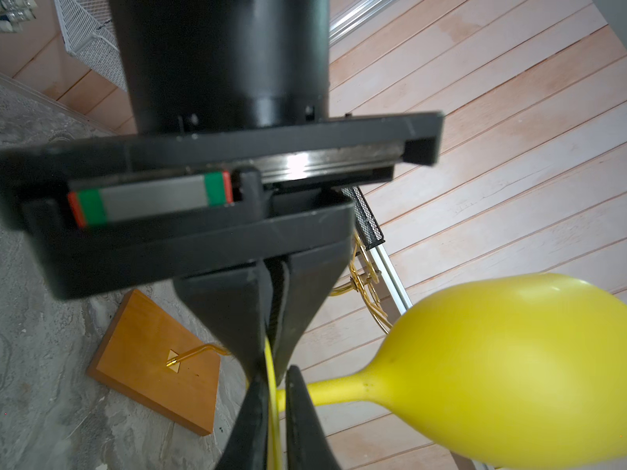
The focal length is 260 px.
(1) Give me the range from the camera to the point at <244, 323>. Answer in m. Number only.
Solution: 0.078
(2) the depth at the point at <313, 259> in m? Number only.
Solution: 0.076
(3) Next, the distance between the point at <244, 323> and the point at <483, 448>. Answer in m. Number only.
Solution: 0.114
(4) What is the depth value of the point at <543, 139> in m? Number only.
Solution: 0.597
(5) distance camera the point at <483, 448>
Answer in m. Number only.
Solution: 0.120
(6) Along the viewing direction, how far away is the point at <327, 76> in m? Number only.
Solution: 0.079
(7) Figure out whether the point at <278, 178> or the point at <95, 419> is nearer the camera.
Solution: point at <278, 178>
